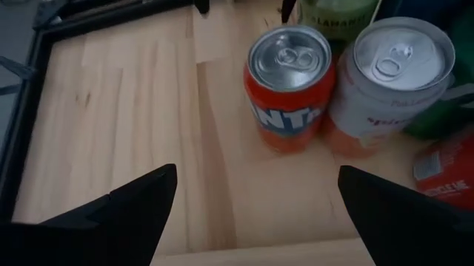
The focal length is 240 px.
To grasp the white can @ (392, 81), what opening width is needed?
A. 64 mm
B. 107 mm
A
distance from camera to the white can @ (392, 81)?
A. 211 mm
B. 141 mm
B
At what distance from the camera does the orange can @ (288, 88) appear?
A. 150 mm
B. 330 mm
A
